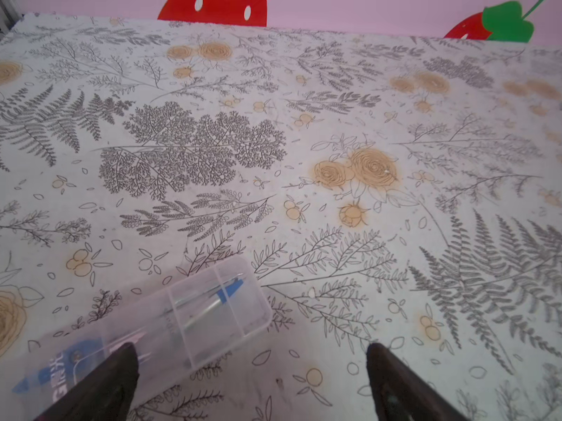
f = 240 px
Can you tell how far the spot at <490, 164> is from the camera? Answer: ~247 millimeters
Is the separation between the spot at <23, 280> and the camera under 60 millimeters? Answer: nope
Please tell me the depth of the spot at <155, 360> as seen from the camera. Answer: ~115 millimeters
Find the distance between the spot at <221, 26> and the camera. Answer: ~314 millimeters
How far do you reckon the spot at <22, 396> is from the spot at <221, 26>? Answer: ~383 millimeters
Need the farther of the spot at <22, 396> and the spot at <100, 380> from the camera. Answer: the spot at <22, 396>
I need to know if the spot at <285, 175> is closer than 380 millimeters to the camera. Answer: yep
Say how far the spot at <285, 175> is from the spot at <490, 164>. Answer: ~197 millimeters
